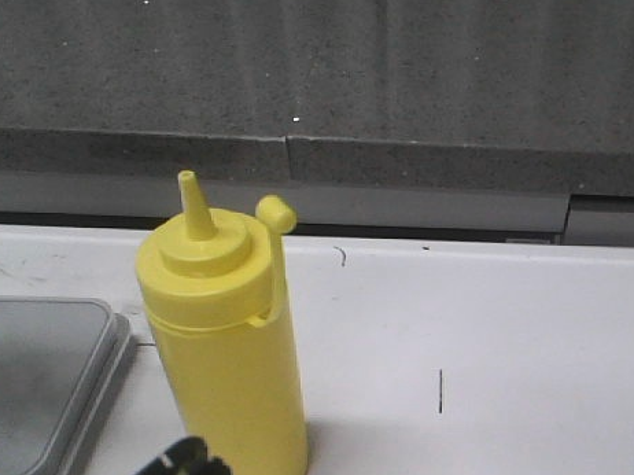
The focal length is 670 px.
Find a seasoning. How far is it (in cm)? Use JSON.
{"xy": [227, 360], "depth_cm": 29.4}
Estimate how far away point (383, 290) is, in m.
0.52
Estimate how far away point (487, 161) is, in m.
0.51
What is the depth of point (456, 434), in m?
0.42
